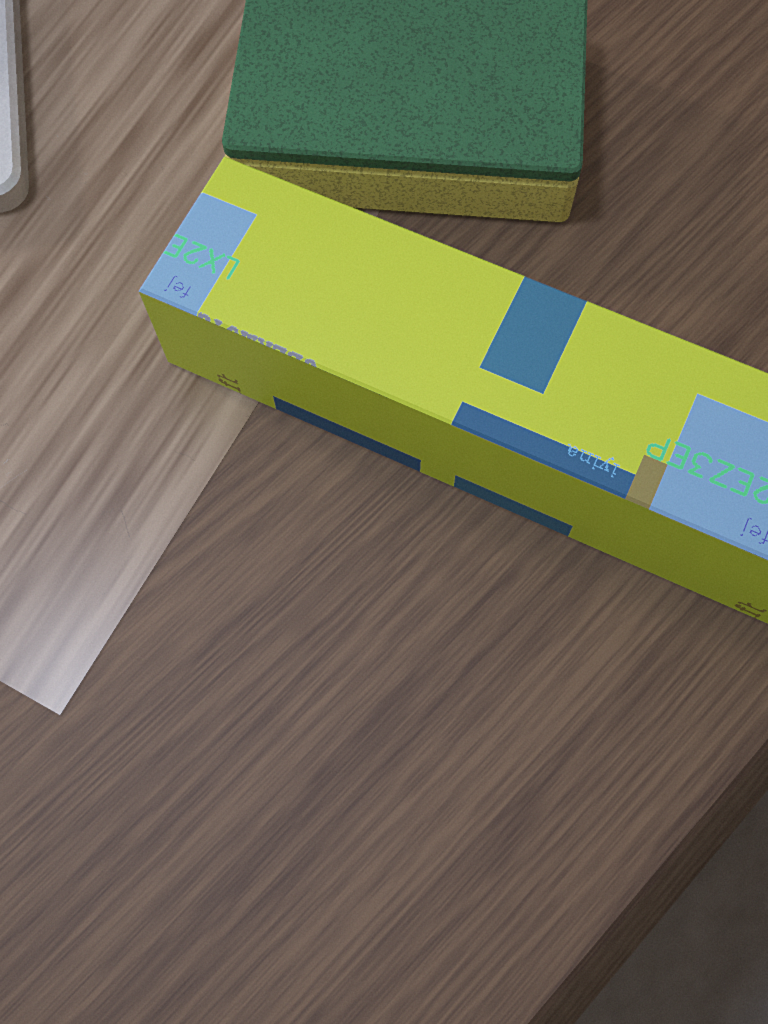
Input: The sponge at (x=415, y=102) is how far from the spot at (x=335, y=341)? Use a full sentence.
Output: The estimated distance from the sponge at (x=415, y=102) to the spot at (x=335, y=341) is 9.3cm.
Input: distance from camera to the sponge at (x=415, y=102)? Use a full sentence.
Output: The camera is separated from the sponge at (x=415, y=102) by 32.3cm.
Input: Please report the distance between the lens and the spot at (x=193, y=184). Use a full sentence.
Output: The spot at (x=193, y=184) appears at a camera distance of 34.6cm.
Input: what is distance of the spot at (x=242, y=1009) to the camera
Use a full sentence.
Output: The spot at (x=242, y=1009) sits 26.3cm from the camera.
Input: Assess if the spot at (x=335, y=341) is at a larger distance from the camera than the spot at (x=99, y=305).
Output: nope
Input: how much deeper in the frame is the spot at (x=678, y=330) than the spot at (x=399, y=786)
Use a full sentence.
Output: The range offset of the spot at (x=678, y=330) beyond the spot at (x=399, y=786) is 4.6cm.
